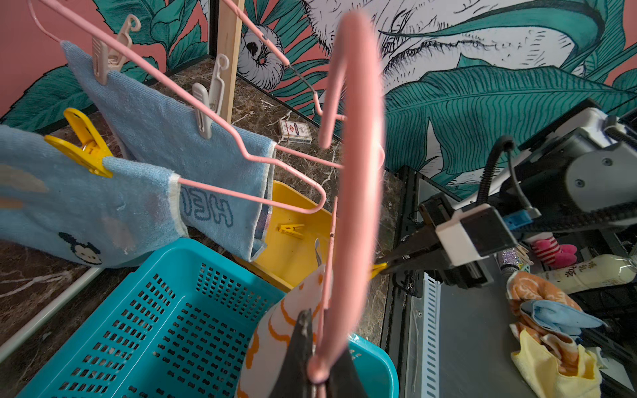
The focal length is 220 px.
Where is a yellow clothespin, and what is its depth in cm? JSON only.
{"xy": [89, 155], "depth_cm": 15.7}
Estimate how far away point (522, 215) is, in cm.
19.9
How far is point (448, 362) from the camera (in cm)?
44.0
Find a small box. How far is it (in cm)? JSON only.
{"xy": [295, 131], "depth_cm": 61.3}
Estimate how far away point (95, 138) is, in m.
0.16
